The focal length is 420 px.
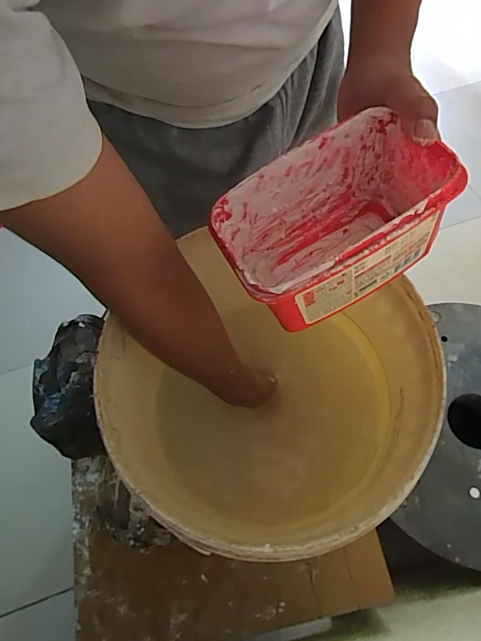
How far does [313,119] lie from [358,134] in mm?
256

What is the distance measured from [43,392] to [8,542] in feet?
2.17

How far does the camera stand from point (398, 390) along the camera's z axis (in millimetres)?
448

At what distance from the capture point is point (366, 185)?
0.35 metres

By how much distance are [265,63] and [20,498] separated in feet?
3.98

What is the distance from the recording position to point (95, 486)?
66.3 centimetres

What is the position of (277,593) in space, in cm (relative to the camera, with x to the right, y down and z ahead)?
(5.3, 38.9, 59.6)

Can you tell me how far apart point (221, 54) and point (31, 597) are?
121.0 cm

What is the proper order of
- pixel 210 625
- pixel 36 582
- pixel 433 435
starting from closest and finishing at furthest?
pixel 433 435 → pixel 210 625 → pixel 36 582

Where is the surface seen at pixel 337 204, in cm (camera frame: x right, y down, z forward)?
(8.4, -10.0, 35.6)

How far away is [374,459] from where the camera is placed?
47.8 cm

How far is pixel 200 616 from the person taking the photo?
58.5cm

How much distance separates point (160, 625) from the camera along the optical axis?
57.7cm

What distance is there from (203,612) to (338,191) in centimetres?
58.5

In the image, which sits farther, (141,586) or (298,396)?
(141,586)

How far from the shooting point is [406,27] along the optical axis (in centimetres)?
31.5

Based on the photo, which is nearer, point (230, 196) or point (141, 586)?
point (230, 196)

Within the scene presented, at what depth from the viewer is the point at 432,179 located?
28.9cm

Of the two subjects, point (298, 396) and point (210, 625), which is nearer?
point (298, 396)

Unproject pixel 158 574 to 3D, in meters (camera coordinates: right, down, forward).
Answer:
(-0.119, 0.368, 0.609)

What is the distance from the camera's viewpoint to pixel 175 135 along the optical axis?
46.9 centimetres

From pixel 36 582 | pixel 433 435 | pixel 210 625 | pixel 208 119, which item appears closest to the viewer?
pixel 433 435

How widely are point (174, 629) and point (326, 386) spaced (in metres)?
0.40
